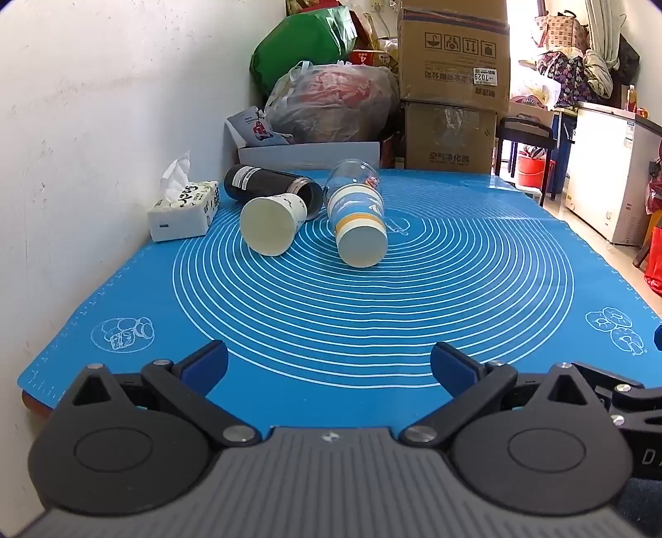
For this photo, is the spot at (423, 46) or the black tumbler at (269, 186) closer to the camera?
The black tumbler at (269, 186)
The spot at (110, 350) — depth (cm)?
Approx. 22.5 cm
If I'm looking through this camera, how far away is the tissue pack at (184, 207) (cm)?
Approx. 40.1 cm
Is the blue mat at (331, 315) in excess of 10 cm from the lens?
Yes
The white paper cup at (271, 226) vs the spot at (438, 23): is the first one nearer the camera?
Yes
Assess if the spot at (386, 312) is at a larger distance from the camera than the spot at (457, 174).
No
